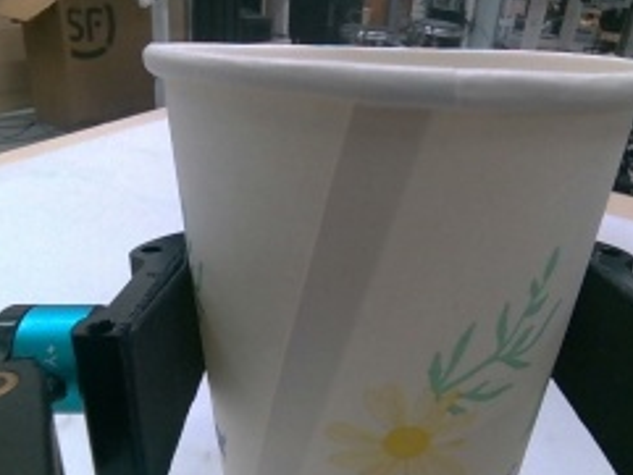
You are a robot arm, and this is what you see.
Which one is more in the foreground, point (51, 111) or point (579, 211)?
point (579, 211)
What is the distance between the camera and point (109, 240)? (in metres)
0.339
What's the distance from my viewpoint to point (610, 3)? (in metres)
1.404
